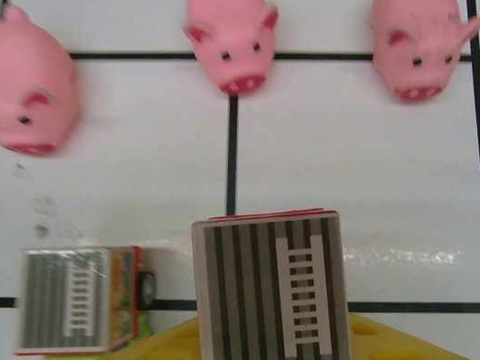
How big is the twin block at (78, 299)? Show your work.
Real size: about 2.9 cm
Edges: (77, 353), (79, 247)
Size in pixels = sqrt((79 - 77)^2 + (353 - 247)^2) = 106 px
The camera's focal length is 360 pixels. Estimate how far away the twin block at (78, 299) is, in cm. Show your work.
Depth = focal length * real size / size in pixels = 360 * 2.9 / 106 = 9.8 cm
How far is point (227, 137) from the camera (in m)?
0.14
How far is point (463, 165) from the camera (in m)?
0.14
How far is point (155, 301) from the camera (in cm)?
13.5
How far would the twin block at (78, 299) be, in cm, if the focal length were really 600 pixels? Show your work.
Depth = focal length * real size / size in pixels = 600 * 2.9 / 106 = 16.4 cm
